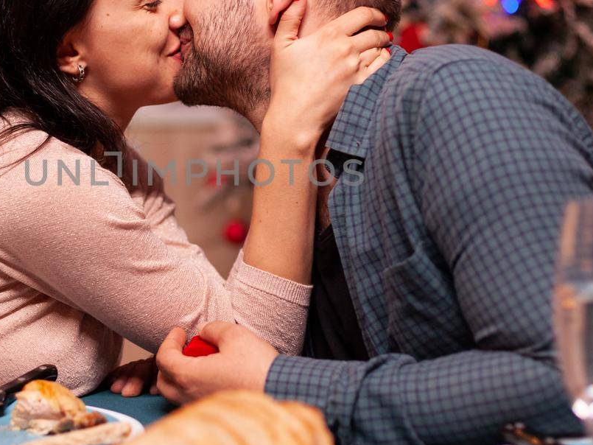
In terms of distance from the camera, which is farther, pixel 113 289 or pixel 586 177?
pixel 113 289

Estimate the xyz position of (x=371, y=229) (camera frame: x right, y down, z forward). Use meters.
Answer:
(0.08, 0.01, 1.27)

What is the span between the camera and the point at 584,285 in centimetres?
78

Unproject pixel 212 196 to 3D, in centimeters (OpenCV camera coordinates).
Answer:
(-25, -8, 343)

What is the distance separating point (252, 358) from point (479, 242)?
0.26 meters

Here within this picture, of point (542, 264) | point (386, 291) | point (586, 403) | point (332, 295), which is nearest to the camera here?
point (586, 403)

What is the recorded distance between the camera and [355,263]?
131cm

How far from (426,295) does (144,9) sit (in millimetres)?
719

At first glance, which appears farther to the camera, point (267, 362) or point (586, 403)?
point (267, 362)

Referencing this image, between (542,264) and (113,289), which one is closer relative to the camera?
(542,264)

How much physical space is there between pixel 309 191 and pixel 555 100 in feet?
1.18

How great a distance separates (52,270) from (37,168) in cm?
13

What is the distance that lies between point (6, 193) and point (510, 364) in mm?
649

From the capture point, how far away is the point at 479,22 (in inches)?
123

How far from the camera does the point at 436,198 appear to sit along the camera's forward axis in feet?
3.66

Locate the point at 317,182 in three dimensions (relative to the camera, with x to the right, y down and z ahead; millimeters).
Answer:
(26, -52, 1489)

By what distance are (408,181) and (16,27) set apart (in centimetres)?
68

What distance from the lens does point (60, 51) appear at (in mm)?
1672

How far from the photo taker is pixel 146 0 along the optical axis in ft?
5.50

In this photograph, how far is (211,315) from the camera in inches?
57.3

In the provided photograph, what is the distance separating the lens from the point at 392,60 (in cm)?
145

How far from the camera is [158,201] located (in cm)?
174

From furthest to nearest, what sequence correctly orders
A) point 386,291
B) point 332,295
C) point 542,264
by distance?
point 332,295
point 386,291
point 542,264
